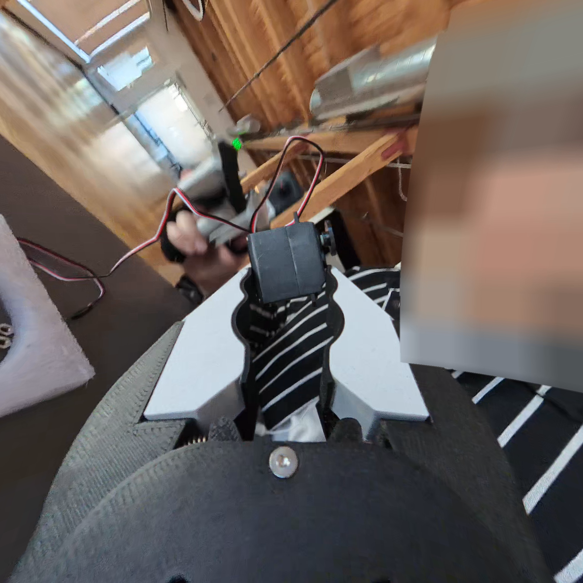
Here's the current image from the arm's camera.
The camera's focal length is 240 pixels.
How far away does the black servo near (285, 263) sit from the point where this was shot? approximately 133 mm
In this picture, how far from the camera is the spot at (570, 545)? approximately 130 mm
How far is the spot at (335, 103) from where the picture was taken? approximately 2593 mm
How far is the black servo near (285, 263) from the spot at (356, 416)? approximately 85 mm
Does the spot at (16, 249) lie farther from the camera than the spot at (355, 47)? nope
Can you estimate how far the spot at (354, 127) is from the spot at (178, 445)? approximately 3652 mm
